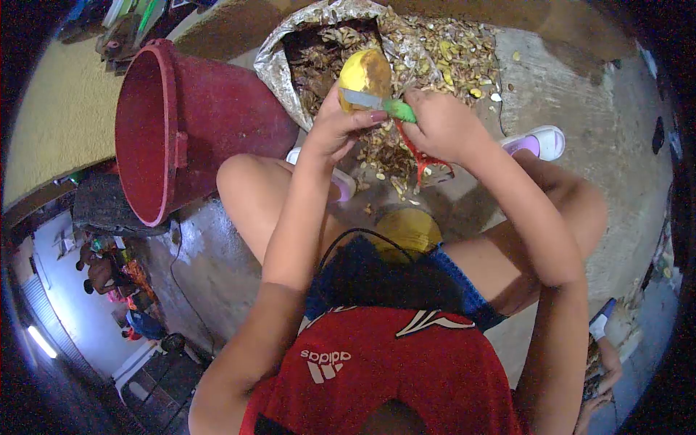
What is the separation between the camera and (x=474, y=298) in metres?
0.30

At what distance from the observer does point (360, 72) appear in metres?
0.21

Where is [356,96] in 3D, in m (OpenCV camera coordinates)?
(0.010, -0.127, 0.214)

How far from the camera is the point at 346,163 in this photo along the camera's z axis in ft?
2.42

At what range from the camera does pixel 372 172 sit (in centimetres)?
72.8

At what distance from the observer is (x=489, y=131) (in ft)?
1.84

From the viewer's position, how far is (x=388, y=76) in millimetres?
228

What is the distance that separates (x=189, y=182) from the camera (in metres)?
0.99

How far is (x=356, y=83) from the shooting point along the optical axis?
8.35 inches

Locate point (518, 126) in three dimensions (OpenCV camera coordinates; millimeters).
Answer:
(545, -283, 509)

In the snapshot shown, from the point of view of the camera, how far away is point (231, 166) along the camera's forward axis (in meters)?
0.33

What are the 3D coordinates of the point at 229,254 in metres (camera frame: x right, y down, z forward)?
(-0.601, 0.198, 1.031)
